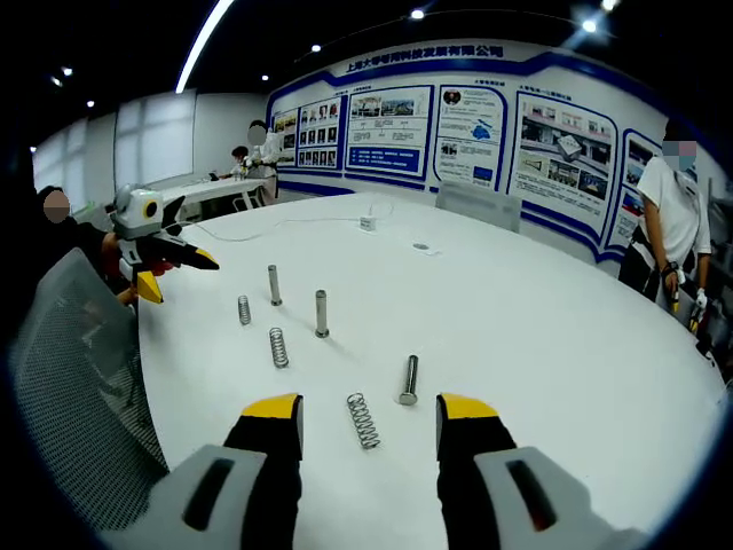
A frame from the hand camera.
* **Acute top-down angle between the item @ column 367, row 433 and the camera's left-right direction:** 72 degrees
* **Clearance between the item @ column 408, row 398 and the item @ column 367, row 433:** 3.0 cm
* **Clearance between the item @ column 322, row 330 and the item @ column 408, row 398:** 10.0 cm
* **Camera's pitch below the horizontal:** 27 degrees
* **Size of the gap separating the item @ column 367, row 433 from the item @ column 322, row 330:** 8.8 cm
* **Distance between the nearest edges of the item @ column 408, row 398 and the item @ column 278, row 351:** 11.8 cm
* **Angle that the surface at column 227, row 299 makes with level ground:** 0 degrees
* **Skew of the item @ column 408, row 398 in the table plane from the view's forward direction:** 7 degrees
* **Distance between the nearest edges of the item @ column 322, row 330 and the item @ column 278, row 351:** 4.0 cm
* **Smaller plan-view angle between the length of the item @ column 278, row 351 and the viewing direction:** 26 degrees
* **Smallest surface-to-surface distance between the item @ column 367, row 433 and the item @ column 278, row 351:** 7.4 cm
